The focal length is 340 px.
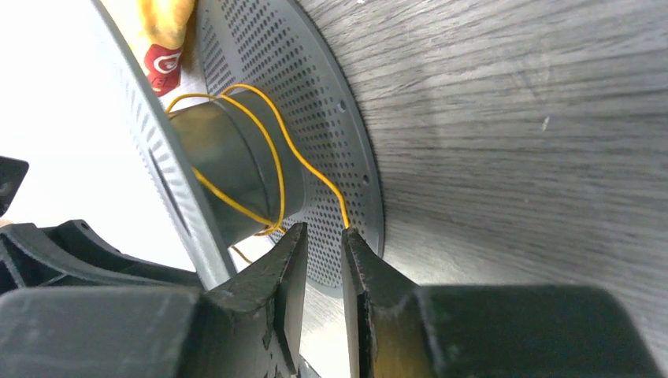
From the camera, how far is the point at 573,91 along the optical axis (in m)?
0.069

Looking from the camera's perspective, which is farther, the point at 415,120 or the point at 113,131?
the point at 113,131

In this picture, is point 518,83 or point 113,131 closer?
point 518,83

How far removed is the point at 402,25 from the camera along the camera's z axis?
0.097 metres

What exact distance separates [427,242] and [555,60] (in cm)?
7.4

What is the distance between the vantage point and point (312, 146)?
0.162 meters

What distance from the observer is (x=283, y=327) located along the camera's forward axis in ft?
0.256

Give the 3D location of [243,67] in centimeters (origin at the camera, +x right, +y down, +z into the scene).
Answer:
(-4.8, -7.1, 19.1)

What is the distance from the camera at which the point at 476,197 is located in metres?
0.101

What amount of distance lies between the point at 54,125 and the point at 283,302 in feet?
2.242

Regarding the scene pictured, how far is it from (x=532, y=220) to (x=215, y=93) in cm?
22.8

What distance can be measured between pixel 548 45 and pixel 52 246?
25.6 cm

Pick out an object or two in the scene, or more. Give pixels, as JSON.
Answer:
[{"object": "thin yellow cable", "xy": [271, 150]}]

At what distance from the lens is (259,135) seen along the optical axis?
0.567 ft

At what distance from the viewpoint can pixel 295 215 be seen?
21.7cm

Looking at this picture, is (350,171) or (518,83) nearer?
(518,83)

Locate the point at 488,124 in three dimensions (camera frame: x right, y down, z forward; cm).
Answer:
(4.1, -1.8, 8.8)

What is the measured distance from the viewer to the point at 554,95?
0.073 metres
